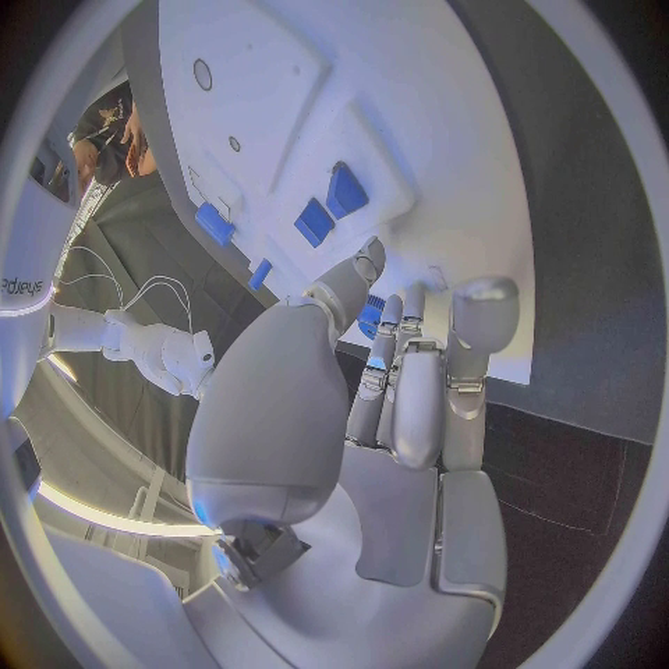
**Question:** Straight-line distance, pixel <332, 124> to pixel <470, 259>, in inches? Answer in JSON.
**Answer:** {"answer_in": 3.7}

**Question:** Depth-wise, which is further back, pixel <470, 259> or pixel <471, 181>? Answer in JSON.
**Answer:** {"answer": "pixel <470, 259>"}

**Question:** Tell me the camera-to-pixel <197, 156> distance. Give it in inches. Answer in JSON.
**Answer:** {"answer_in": 5.3}

